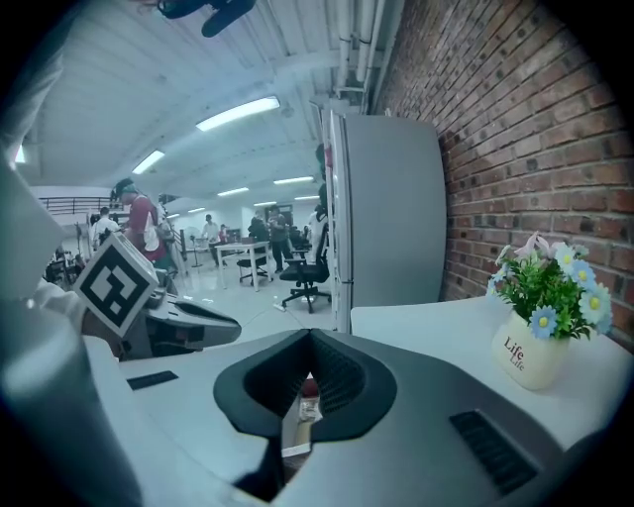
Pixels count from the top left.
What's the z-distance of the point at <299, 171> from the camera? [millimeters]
3296
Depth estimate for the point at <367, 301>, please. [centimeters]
71.2
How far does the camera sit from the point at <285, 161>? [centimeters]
315.5
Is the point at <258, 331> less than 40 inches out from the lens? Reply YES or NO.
NO.
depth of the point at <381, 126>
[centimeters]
55.4
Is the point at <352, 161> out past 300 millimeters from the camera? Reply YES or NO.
YES.
